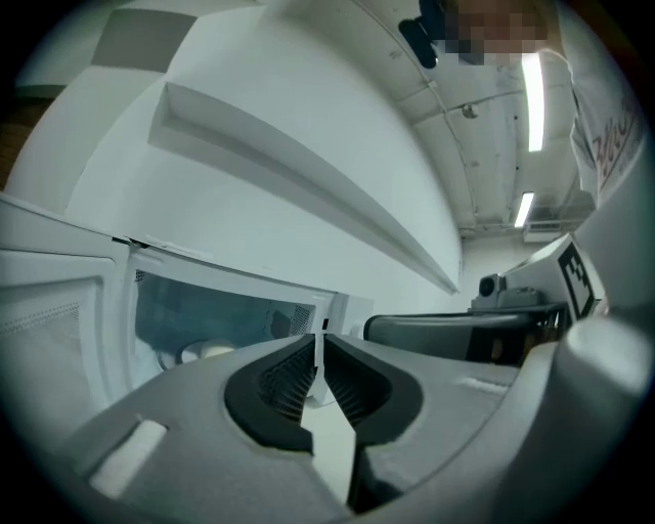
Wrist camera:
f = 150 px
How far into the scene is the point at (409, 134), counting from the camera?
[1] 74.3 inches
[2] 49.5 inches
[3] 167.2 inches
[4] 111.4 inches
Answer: 2
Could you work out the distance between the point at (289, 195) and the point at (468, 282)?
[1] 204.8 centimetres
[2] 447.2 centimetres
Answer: 2
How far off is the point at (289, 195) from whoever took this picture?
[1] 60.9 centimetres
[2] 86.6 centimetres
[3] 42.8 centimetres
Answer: 1
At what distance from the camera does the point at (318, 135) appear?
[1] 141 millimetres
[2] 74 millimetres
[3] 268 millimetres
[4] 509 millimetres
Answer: 4
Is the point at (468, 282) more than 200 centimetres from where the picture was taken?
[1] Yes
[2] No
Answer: 1
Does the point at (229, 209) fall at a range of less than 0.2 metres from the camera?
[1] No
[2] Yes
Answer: 1
